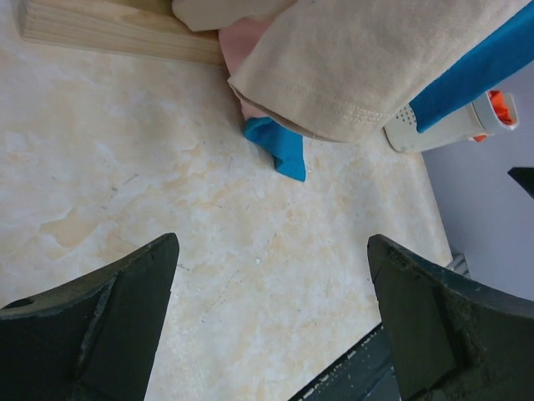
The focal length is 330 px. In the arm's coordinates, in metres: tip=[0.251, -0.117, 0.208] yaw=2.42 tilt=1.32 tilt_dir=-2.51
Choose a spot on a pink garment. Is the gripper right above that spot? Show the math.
Pink garment: pixel (238, 38)
Where the gripper would land: (137, 283)
Gap right in the picture ≈ 0.033 m
Gap up in the picture ≈ 0.232 m
Picture right, in the arm's axes = (cos(yaw), sin(yaw)) = (cos(2.42), sin(2.42)) = (-0.751, 0.661)
Picture up, in the arm's axes = (-sin(yaw), cos(yaw)) = (-0.661, -0.751)
Move = gap right · picture right + gap up · picture up = 0.033 · (-0.751, 0.661) + 0.232 · (-0.661, -0.751) = (-0.178, -0.152) m
Target = tip + move = (0.251, -0.117) + (-0.178, -0.152) = (0.073, -0.269) m
Distance to move = √((-0.178)² + (-0.152)²) = 0.234 m
Lined up (within 0.02 m)? 0.234 ≥ 0.02, so no
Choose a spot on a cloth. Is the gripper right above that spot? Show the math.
Cloth: pixel (506, 50)
Where the gripper would land: (137, 283)
Gap right in the picture ≈ 0.164 m
Gap up in the picture ≈ 0.157 m
Picture right, in the arm's axes = (cos(yaw), sin(yaw)) = (cos(2.42), sin(2.42)) = (-0.751, 0.661)
Picture up, in the arm's axes = (-sin(yaw), cos(yaw)) = (-0.661, -0.751)
Move = gap right · picture right + gap up · picture up = 0.164 · (-0.751, 0.661) + 0.157 · (-0.661, -0.751) = (-0.227, -0.010) m
Target = tip + move = (0.251, -0.117) + (-0.227, -0.010) = (0.024, -0.127) m
Distance to move = √((-0.227)² + (-0.010)²) = 0.227 m
Lined up (within 0.02 m)? 0.227 ≥ 0.02, so no
